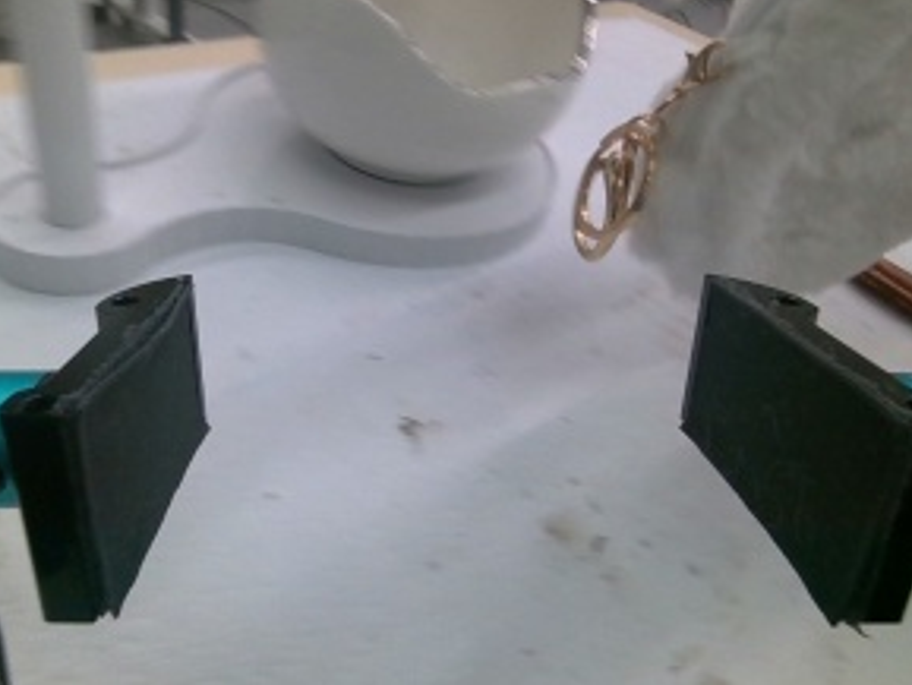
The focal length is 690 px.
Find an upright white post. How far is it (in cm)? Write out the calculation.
Location: (55, 77)
Edge pixels: (25, 83), (88, 77)
Size in the image = √((88 - 25)² + (83 - 77)²) = 63 px
True size ≈ 1.7 cm
Depth = focal length · true size / size in the image = 690 · 1.7 / 63 = 18.6 cm
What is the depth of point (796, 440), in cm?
8.2
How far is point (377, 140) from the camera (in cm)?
25.3
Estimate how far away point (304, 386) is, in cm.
21.0
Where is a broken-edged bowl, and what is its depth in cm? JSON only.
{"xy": [427, 61], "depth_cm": 22.5}
